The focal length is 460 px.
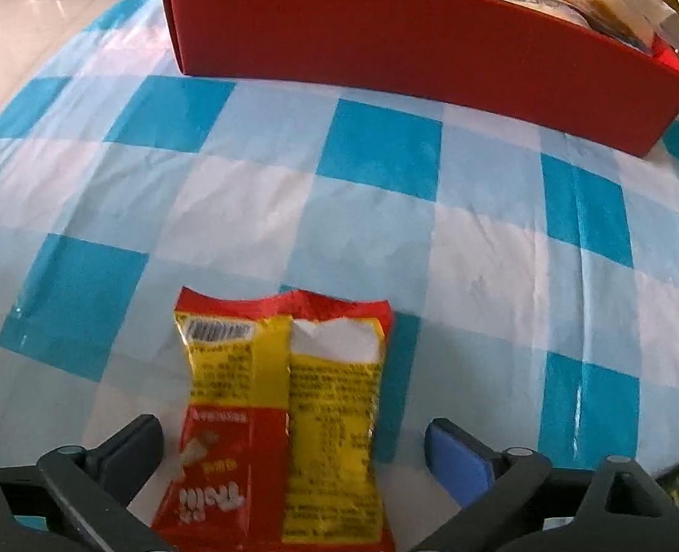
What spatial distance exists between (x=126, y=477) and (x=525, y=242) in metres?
0.18

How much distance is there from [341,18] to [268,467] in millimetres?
190

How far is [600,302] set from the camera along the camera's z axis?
0.18 m

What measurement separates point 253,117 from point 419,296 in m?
0.12

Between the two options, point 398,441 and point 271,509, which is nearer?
point 271,509

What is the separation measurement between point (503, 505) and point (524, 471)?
0.053 feet

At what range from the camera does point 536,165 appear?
0.22m

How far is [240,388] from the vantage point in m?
0.14

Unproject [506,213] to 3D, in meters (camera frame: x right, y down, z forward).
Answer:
(0.076, -0.029, 0.199)

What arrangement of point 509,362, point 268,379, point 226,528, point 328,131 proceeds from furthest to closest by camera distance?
point 328,131 > point 509,362 > point 268,379 > point 226,528

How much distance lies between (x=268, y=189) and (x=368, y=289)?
0.06 metres

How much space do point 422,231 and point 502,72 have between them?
9.9 centimetres

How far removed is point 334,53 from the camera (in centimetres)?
21.0

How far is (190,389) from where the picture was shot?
0.15 metres

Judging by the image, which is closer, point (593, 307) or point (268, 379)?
point (268, 379)

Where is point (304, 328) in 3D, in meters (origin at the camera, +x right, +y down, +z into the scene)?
(-0.012, 0.018, 0.154)

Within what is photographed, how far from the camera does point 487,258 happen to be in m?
0.19

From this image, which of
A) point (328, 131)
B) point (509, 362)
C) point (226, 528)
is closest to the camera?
point (226, 528)

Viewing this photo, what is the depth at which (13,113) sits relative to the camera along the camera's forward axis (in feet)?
0.70

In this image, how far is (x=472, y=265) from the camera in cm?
18.4

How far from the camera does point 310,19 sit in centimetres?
19.3

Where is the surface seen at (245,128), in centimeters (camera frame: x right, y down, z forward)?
(-4.3, -7.1, 20.8)

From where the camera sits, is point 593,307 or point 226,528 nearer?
point 226,528
